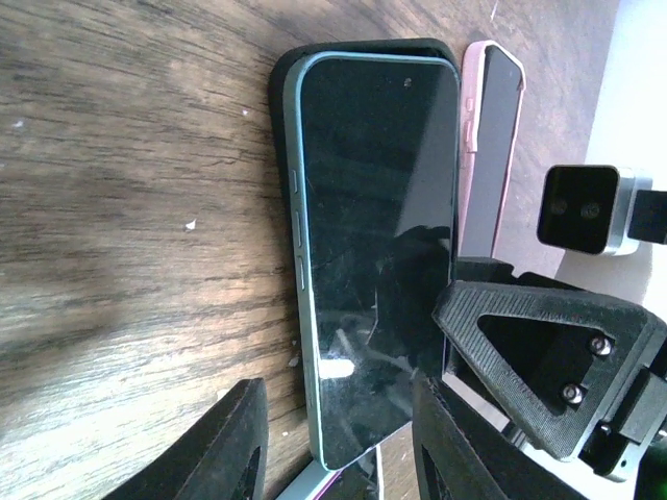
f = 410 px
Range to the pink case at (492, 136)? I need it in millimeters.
The pink case at (492, 136) lies at roughly 244mm from the camera.

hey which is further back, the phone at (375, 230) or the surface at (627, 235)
Depth comparison of the phone at (375, 230) and the surface at (627, 235): the farther is the surface at (627, 235).

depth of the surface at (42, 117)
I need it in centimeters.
The camera is separated from the surface at (42, 117) by 7.9cm.

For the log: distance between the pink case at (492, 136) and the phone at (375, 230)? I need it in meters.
A string stretched from the pink case at (492, 136) to the phone at (375, 230) would measure 0.143m.

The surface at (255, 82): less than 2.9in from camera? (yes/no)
No

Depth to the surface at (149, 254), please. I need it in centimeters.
The camera sees the surface at (149, 254) at a depth of 10.1cm.

